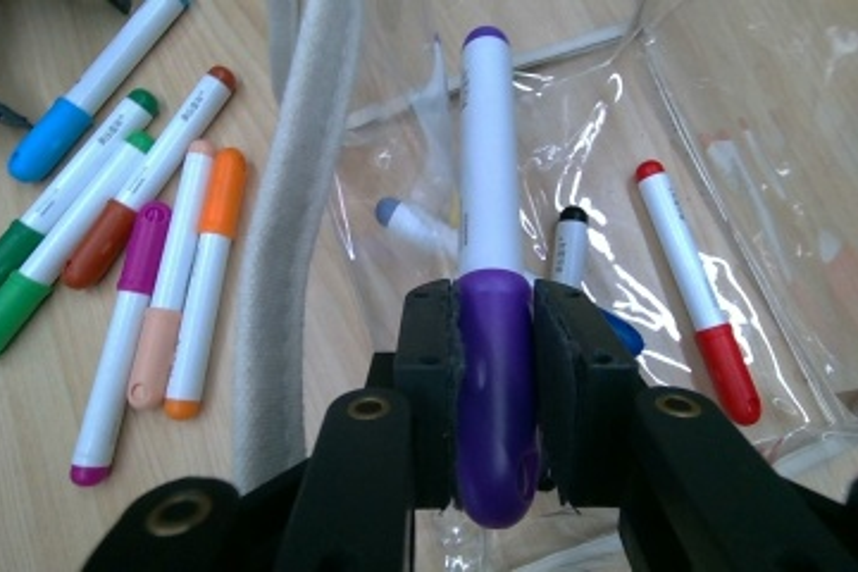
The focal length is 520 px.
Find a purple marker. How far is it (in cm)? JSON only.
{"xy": [103, 411], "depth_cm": 23.5}
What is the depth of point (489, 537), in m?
0.24
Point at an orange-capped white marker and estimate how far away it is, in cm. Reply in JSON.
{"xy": [225, 196], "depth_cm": 25.5}
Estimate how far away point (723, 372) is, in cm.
24.4
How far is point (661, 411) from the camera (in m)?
0.07
